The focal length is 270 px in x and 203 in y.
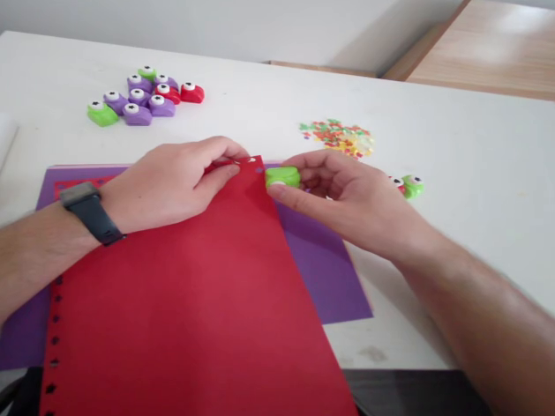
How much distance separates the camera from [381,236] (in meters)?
0.23

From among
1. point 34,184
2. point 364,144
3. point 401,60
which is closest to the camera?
point 34,184

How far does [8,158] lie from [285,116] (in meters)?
0.34

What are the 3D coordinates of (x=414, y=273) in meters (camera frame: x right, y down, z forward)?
(0.099, 0.061, 0.248)

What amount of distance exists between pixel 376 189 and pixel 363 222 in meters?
0.04

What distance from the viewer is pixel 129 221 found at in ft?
0.62

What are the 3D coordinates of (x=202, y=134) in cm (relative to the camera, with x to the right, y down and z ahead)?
(-9.3, -12.2, 32.1)

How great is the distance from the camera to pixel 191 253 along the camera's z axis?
259 millimetres

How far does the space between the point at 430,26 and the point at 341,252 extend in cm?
93.9

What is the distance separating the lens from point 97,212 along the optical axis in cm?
17.4

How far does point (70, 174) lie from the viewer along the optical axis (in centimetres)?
25.3

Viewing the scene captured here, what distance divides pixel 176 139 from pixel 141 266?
0.19m

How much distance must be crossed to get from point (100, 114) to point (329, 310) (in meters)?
0.35

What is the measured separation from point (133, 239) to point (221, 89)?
0.969 feet

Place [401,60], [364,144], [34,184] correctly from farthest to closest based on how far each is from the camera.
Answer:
[401,60]
[364,144]
[34,184]

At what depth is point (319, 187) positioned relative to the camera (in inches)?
11.86

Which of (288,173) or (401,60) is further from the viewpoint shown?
(401,60)

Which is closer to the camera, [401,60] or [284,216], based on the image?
[284,216]

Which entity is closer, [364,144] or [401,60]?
[364,144]

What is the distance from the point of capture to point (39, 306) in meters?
0.21

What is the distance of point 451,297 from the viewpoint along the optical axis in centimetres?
24.8

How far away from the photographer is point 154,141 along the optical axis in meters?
0.30

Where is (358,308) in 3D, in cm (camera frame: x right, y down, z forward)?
(6.9, 11.5, 29.8)
